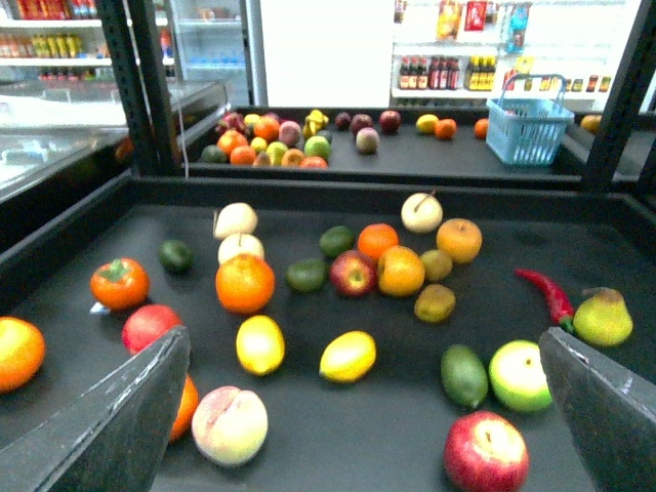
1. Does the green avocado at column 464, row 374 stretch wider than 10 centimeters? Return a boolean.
False
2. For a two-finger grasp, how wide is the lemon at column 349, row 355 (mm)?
About 89 millimeters.
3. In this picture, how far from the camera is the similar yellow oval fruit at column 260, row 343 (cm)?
About 57.4 centimeters.
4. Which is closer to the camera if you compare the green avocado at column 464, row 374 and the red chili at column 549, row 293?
The green avocado.
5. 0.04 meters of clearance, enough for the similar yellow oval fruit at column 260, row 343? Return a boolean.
False
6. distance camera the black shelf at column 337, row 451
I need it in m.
About 0.482 meters.
